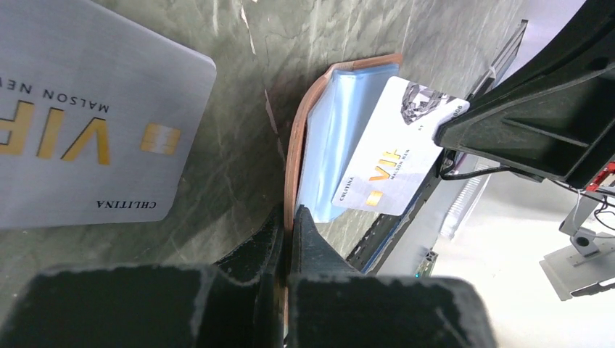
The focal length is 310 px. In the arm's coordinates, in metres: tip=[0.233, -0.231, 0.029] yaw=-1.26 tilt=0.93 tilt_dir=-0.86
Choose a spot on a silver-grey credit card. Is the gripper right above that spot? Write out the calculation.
Silver-grey credit card: pixel (395, 156)
Where the gripper would land: (260, 194)
Offset right in the image ≈ 0.078 m
Offset up in the image ≈ 0.003 m
Image right, in the arm's axes = (cos(yaw), sin(yaw)) = (cos(-1.26), sin(-1.26)) = (0.306, -0.952)
Image up, in the arm's axes = (-sin(yaw), cos(yaw)) = (0.952, 0.306)
Move = offset right * image right + offset up * image up = 0.078 * (0.306, -0.952) + 0.003 * (0.952, 0.306) = (0.027, -0.073) m
Target = tip + move = (0.233, -0.231) + (0.027, -0.073) = (0.260, -0.304) m
Length of the move = sqrt(0.027^2 + (-0.073)^2) = 0.078 m
Lined up (within 0.02 m)? 0.078 >= 0.02, so no
